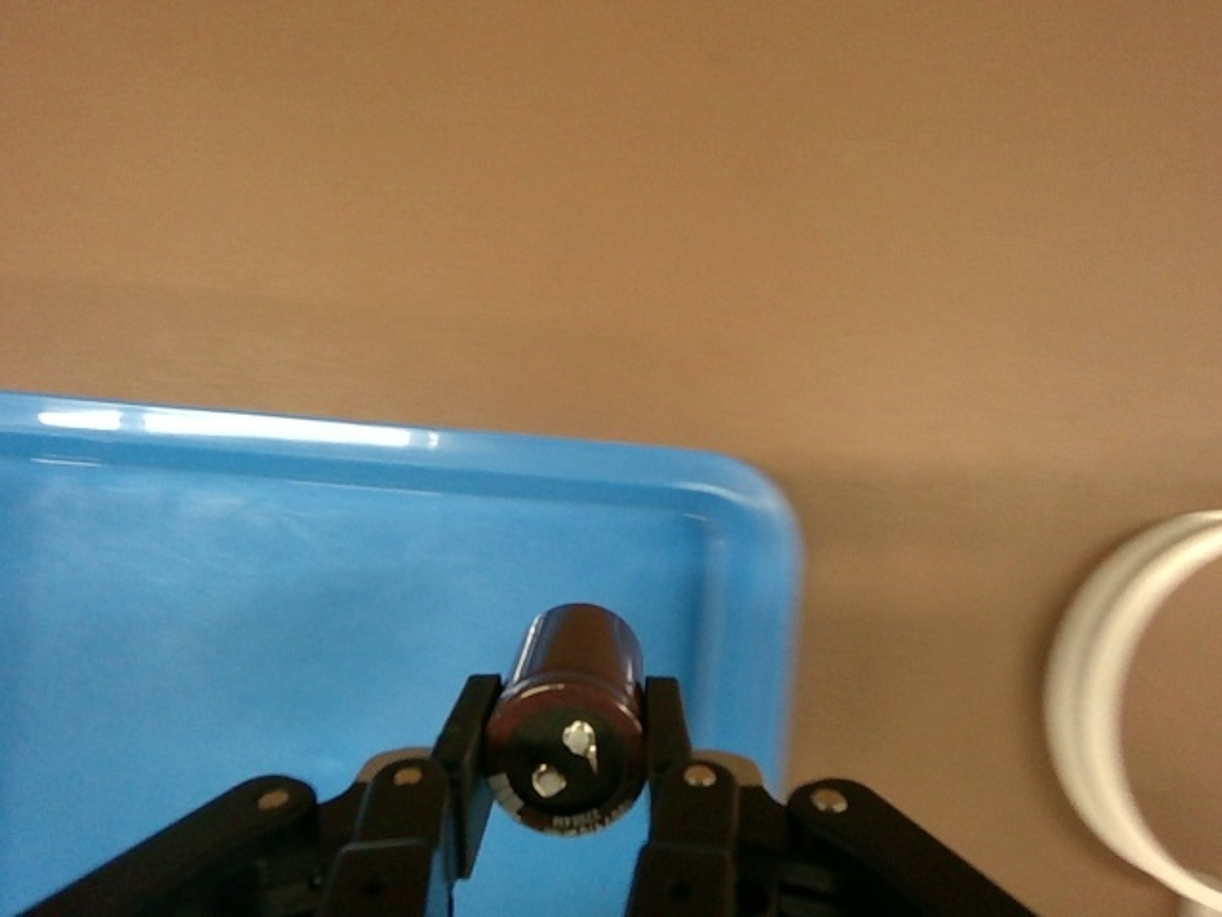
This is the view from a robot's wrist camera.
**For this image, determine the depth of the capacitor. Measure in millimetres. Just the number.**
133

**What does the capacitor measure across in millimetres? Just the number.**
28

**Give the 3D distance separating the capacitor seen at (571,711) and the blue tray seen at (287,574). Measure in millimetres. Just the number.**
189

